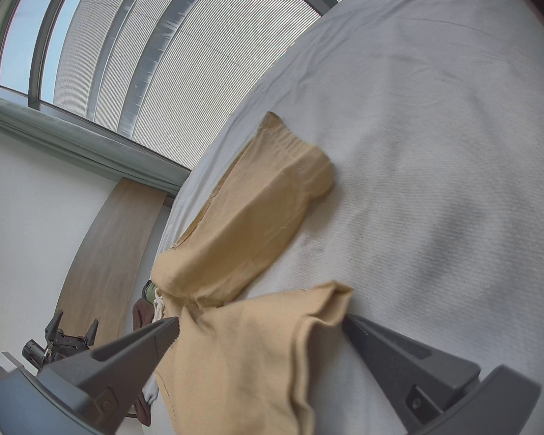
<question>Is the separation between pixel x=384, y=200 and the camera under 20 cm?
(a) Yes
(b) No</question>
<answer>(a) Yes</answer>
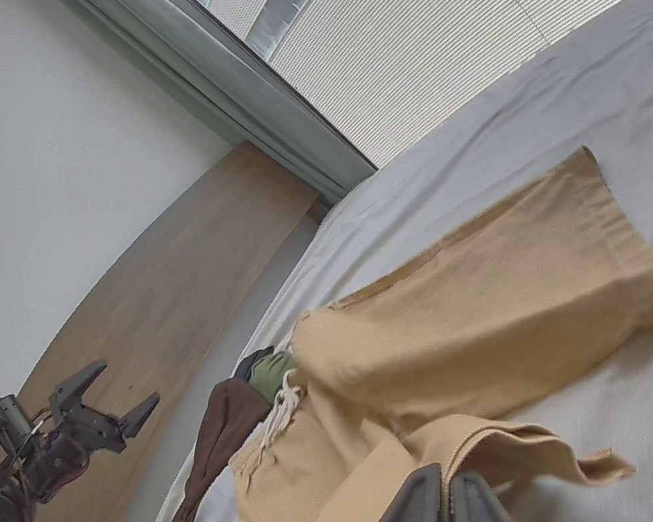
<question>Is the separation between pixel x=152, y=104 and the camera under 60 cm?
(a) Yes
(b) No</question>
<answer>(b) No</answer>
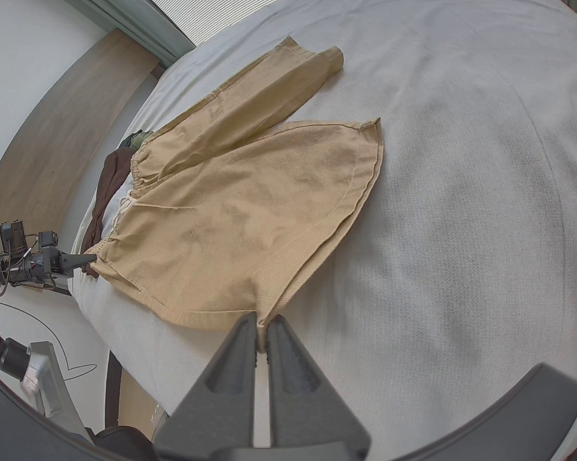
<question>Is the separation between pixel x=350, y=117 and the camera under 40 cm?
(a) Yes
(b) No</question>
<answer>(a) Yes</answer>
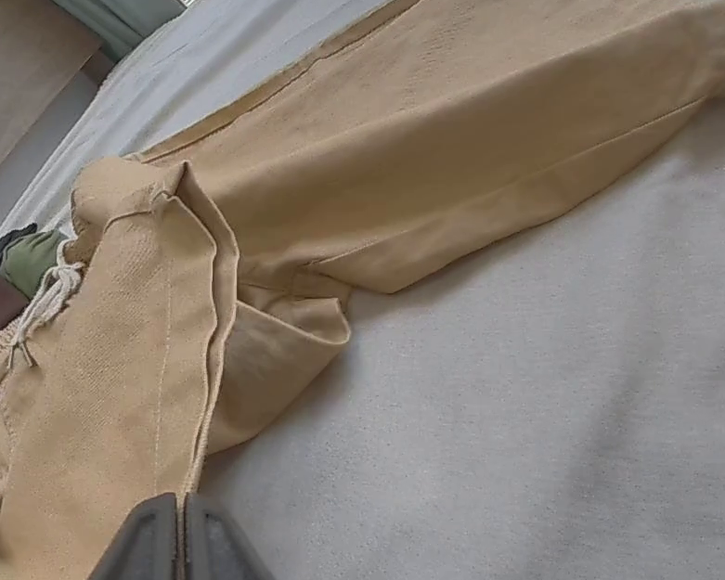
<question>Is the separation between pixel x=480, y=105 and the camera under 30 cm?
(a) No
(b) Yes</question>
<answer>(b) Yes</answer>
